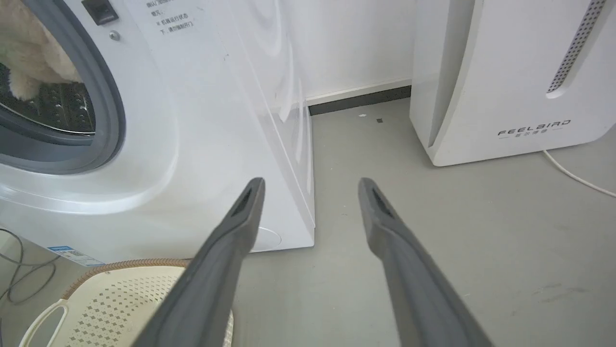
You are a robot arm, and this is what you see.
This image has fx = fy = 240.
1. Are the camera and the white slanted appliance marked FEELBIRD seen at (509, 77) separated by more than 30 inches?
No.
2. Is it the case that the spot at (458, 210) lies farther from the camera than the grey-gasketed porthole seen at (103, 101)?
Yes.
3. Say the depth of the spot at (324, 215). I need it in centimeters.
Approx. 57 centimeters.
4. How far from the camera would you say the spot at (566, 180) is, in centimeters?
Approx. 48 centimeters.
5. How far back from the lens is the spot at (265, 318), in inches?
Approx. 17 inches.
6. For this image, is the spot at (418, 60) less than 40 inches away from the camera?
Yes.
